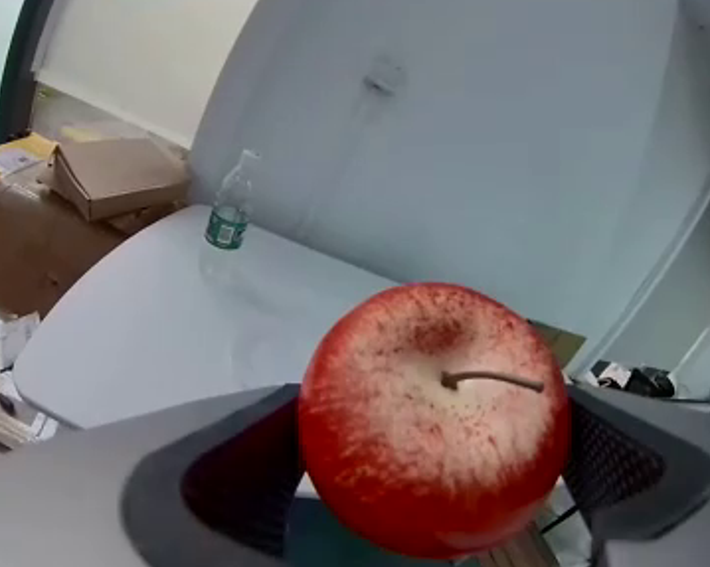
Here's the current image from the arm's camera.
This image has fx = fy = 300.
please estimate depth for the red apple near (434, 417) 7.8 cm
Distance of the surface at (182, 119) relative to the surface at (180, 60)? 18.0 cm
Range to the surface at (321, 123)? 69.6 cm
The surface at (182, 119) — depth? 82.5 cm
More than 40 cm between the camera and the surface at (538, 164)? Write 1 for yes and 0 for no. 1
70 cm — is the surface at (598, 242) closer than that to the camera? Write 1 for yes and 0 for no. 0
